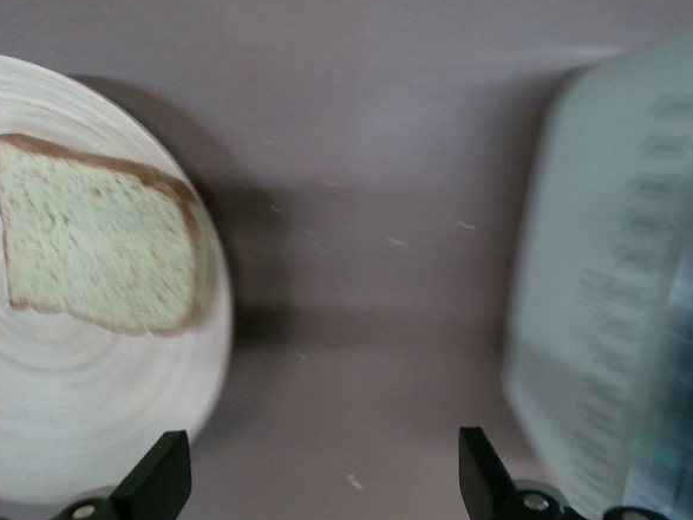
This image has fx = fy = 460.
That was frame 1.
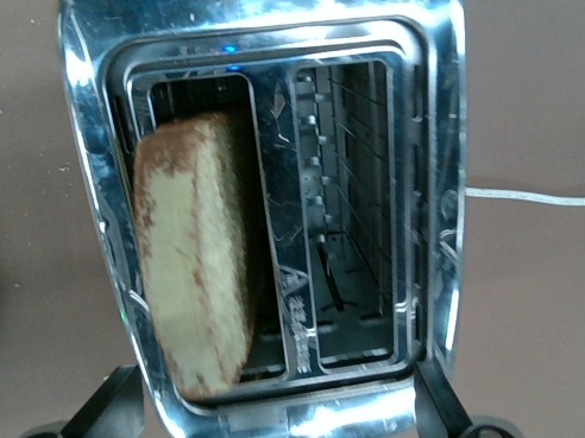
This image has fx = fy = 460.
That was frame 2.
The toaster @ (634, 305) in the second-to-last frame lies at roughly 15.8 cm from the camera.
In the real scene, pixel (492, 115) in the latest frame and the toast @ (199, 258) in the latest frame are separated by 29.8 cm, point to point.
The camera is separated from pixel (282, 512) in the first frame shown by 36.3 cm.
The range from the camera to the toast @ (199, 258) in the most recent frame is 15.3 cm.
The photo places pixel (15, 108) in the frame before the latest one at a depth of 28.4 cm.
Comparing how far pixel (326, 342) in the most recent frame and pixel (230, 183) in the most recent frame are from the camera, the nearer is pixel (230, 183) in the most recent frame.
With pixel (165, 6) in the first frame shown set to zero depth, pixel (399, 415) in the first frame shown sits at 4.7 cm.
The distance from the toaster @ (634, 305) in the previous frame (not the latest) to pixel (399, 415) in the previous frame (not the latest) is 21.4 cm.
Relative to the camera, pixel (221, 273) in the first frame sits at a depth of 29.7 cm.
